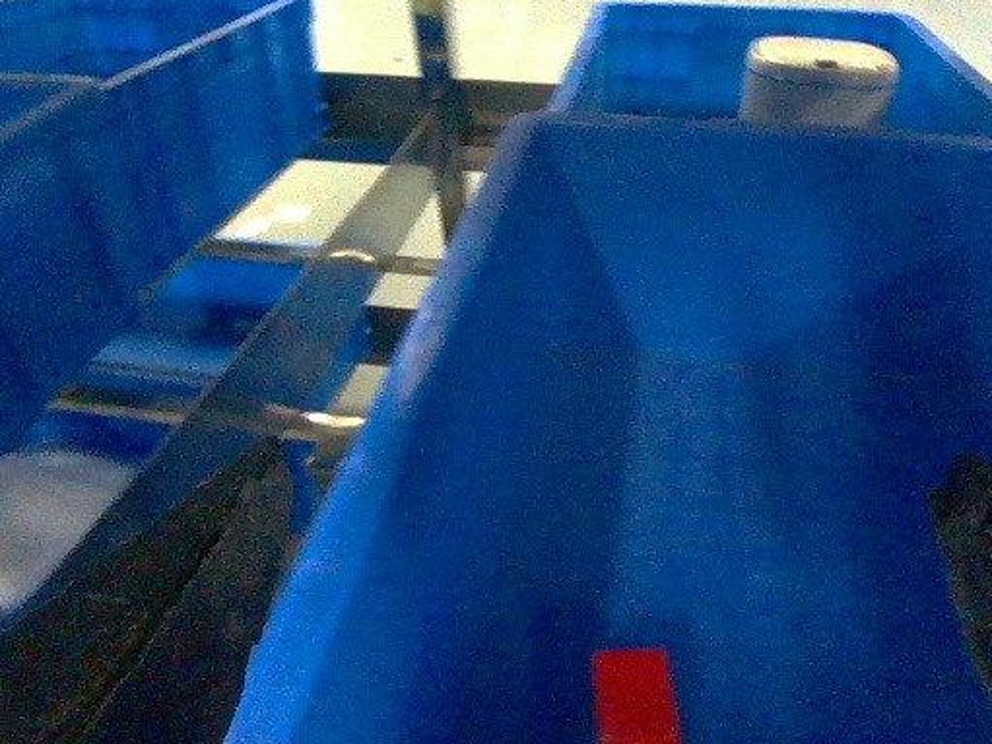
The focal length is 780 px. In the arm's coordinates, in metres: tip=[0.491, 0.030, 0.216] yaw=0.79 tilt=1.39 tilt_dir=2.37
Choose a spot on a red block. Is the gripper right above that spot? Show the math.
Red block: pixel (639, 696)
Spot straight below the gripper: below the picture
Offset right in the picture ≈ 0.020 m
Offset up in the picture ≈ 0.068 m
Picture right, in the arm's axes = (cos(yaw), sin(yaw)) = (cos(0.79), sin(0.79)) = (0.704, 0.710)
Picture up, in the arm's axes = (-sin(yaw), cos(yaw)) = (-0.710, 0.704)
Move = offset right * picture right + offset up * picture up = 0.020 * (0.704, 0.710) + 0.068 * (-0.710, 0.704) = (-0.034, 0.062) m
New position = tip + move = (0.491, 0.030) + (-0.034, 0.062) = (0.457, 0.092) m
Length of the move = sqrt((-0.034)^2 + 0.062^2) = 0.071 m
Lined up (within 0.02 m)? 0.071 >= 0.02, so no
